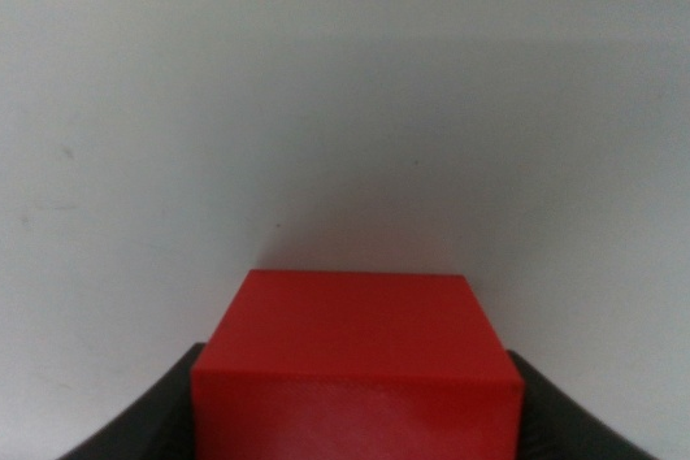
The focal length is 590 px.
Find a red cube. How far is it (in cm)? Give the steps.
Pixel: (356, 376)
Edge pixels: (192, 369), (515, 369)
Apparent size = 515 − 192 = 323 px
Actual size ≈ 5.0 cm
Distance from the camera = focal length × actual size ÷ apparent size = 590 × 5.0 ÷ 323 = 9.1 cm
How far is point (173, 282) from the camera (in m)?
0.142
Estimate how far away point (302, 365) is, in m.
0.091
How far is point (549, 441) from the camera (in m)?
0.085
